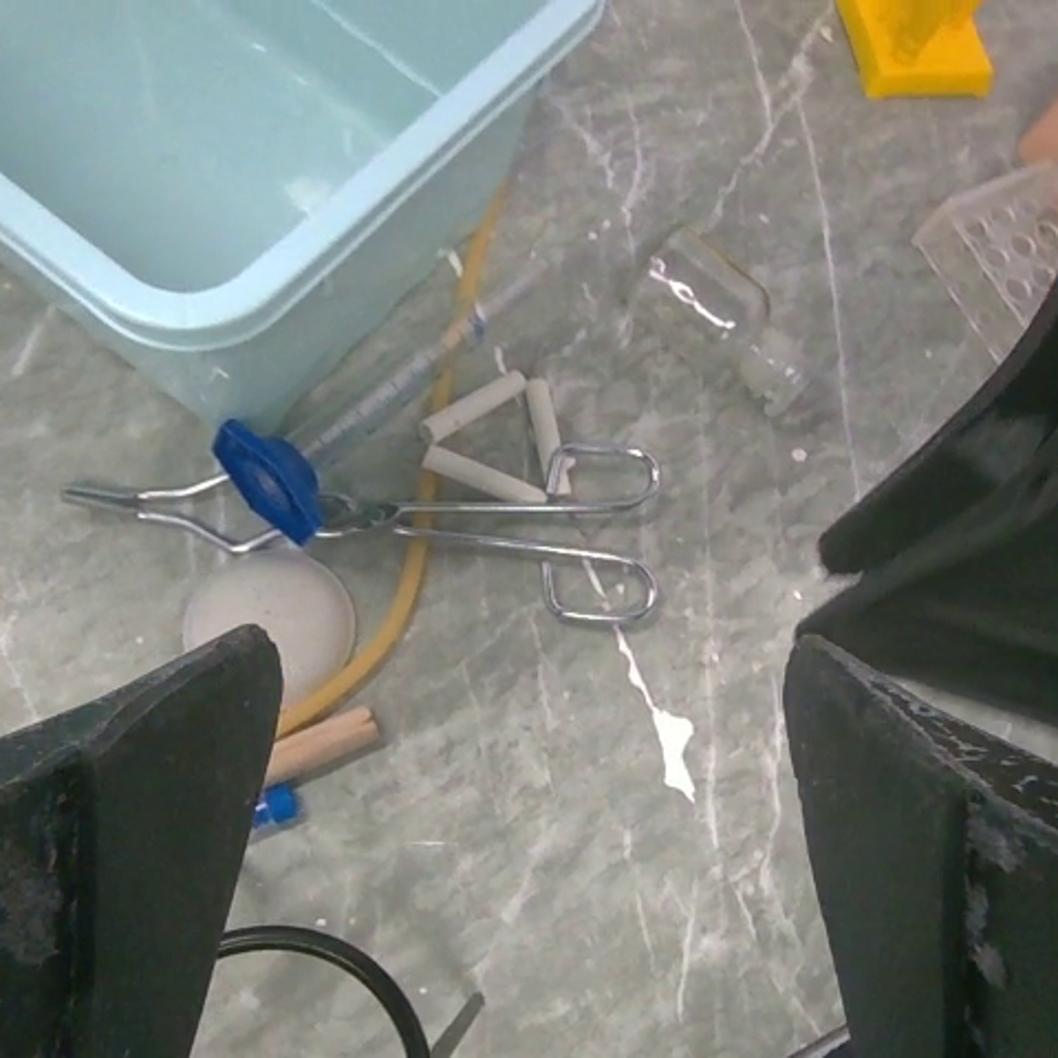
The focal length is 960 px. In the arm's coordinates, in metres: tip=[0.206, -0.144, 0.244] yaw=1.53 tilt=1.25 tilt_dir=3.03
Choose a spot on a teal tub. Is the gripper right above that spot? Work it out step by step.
Teal tub: pixel (217, 159)
Going straight down, the gripper lands at: (421, 785)
Offset right in the picture ≈ -0.111 m
Offset up in the picture ≈ 0.272 m
Picture right, in the arm's axes = (cos(yaw), sin(yaw)) = (cos(1.53), sin(1.53)) = (0.041, 0.999)
Picture up, in the arm's axes = (-sin(yaw), cos(yaw)) = (-0.999, 0.041)
Move = offset right × picture right + offset up × picture up = -0.111 × (0.041, 0.999) + 0.272 × (-0.999, 0.041) = (-0.276, -0.100) m
Goal = tip + move = (0.206, -0.144) + (-0.276, -0.100) = (-0.070, -0.244) m
Distance to move = √((-0.276)² + (-0.100)²) = 0.294 m
Lined up (within 0.02 m)? 0.294 ≥ 0.02, so no
